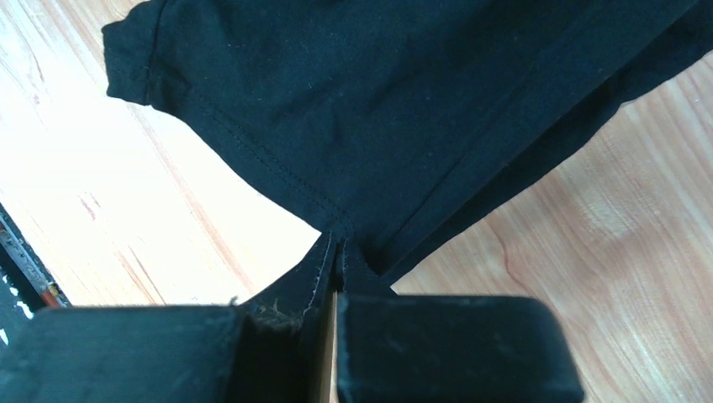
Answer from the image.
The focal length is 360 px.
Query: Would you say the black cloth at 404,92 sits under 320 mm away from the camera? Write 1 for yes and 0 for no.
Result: 1
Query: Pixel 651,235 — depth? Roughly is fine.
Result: 150 mm
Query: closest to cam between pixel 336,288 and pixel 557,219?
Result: Pixel 336,288
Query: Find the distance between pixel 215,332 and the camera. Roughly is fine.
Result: 32 mm
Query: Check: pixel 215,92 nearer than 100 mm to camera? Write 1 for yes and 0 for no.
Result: 0
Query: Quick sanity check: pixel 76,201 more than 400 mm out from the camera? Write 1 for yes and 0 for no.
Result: 0
